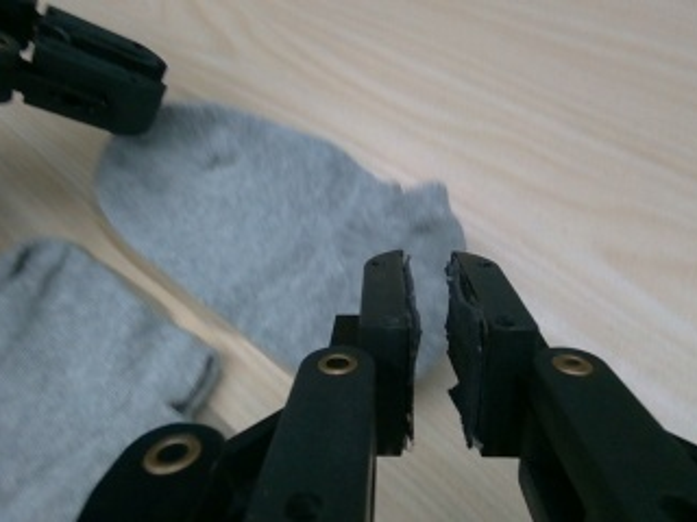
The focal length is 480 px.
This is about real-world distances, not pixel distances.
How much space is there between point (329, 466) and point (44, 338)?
0.166 meters

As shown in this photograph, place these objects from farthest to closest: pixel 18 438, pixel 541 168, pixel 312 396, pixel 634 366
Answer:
1. pixel 541 168
2. pixel 18 438
3. pixel 634 366
4. pixel 312 396

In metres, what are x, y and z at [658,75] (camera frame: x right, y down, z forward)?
(0.138, -0.083, 0.199)

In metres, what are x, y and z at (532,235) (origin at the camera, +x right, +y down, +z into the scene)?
(0.068, -0.009, 0.169)

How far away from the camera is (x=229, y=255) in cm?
17.9

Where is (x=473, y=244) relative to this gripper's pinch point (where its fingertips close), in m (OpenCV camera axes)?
(0.028, -0.012, 0.060)

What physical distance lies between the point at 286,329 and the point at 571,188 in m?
0.120

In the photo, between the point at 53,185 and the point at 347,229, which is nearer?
the point at 347,229

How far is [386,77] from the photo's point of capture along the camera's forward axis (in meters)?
0.222

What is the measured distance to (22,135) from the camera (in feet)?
0.776

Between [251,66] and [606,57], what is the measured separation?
17.0 centimetres

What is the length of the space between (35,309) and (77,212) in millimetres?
47

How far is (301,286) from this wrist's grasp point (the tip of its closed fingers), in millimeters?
67

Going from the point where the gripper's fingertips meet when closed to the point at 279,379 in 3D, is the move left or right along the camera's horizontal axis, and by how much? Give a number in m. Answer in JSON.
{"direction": "left", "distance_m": 0.040}

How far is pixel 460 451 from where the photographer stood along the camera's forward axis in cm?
13.8

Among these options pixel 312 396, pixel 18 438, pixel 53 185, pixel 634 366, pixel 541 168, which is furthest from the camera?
pixel 53 185

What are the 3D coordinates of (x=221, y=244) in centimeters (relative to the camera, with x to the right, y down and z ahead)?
(-4.7, -0.6, 18.2)

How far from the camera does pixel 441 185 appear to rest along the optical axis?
172 mm

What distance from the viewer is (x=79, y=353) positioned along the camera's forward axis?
173mm

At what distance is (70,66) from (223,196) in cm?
6.6

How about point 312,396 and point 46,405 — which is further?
point 46,405

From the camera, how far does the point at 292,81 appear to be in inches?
9.03

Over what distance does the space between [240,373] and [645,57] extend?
0.221 m

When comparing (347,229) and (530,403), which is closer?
(530,403)

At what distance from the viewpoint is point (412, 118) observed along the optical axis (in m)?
0.206

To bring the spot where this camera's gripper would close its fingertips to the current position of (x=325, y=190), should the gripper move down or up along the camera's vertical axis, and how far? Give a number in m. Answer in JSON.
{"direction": "up", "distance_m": 0.034}

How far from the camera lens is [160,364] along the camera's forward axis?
0.543 ft
